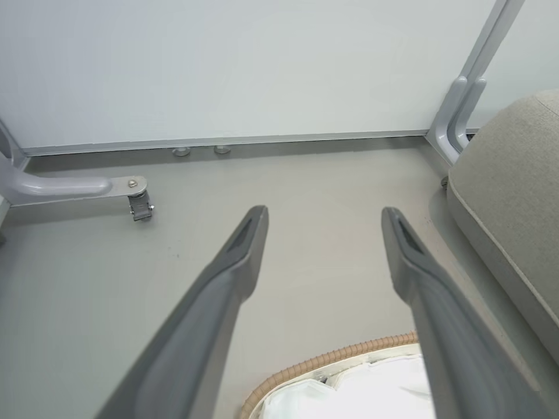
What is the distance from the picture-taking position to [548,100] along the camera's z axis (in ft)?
1.333

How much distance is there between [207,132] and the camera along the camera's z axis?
68.6 centimetres

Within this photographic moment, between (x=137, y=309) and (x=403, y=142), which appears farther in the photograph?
(x=403, y=142)

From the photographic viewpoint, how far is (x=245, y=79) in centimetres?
60.8

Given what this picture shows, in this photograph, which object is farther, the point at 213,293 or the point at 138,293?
the point at 138,293

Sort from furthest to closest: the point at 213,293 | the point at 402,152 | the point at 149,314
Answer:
the point at 402,152 → the point at 149,314 → the point at 213,293

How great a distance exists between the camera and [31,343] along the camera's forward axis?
46.6 cm

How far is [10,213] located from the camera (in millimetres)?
638

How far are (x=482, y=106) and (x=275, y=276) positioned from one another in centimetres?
76.9

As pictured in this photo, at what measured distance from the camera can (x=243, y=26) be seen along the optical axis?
1.749 ft

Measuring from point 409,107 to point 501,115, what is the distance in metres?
0.278

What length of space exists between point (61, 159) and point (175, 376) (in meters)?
0.878

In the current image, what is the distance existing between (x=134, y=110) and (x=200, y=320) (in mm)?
656

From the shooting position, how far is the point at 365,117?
0.722 m

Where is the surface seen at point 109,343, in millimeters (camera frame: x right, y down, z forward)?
(-272, 215, 470)

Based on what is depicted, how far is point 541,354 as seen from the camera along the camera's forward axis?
1.454 ft

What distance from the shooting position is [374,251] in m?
0.600

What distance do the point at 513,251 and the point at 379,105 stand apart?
459 mm

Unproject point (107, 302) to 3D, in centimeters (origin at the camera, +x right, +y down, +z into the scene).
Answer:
(-29.7, 16.3, 51.5)

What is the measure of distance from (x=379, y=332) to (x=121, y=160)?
727mm

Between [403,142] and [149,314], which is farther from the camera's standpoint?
[403,142]

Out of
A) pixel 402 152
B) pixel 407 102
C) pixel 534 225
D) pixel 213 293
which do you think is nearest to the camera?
pixel 213 293

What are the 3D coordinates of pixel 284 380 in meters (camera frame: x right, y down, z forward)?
(0.005, 0.187, 0.298)
